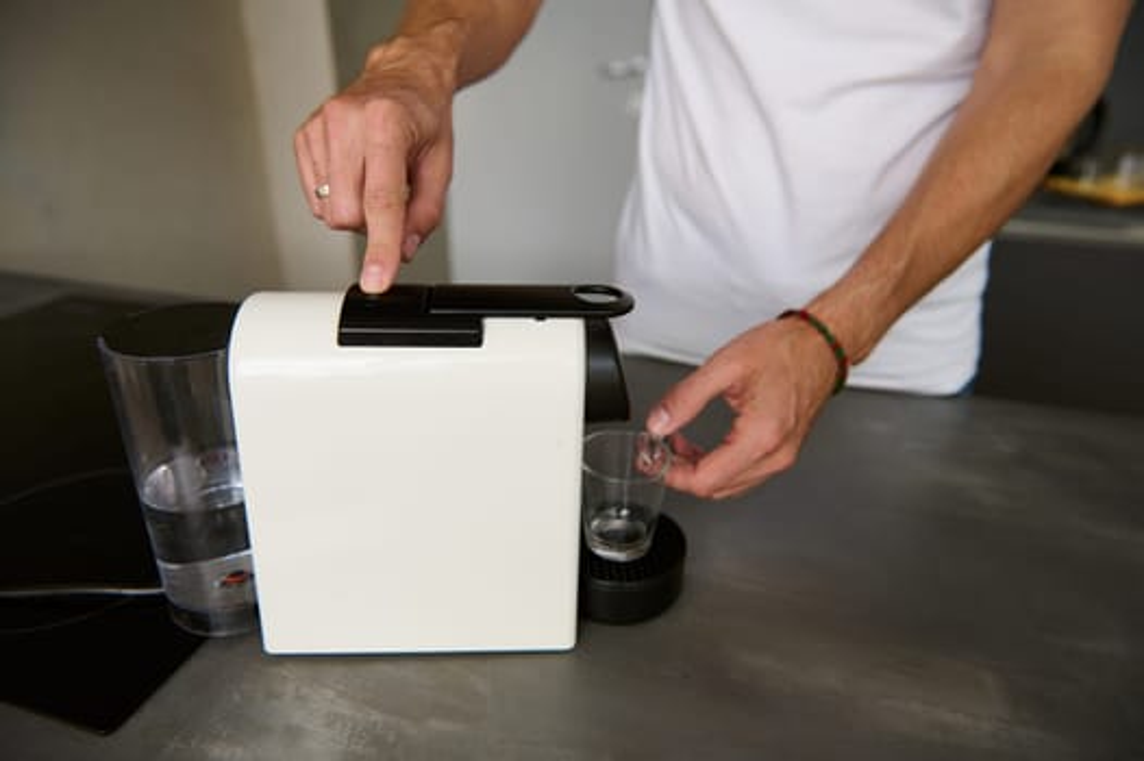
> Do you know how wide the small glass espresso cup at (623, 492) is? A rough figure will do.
approximately 5 cm
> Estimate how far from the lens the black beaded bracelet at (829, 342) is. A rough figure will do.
approximately 70 cm
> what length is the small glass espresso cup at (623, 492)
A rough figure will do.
approximately 7 cm
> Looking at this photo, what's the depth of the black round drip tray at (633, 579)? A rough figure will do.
approximately 62 cm
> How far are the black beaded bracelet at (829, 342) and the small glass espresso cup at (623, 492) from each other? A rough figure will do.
approximately 16 cm
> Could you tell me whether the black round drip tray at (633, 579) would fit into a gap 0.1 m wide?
yes
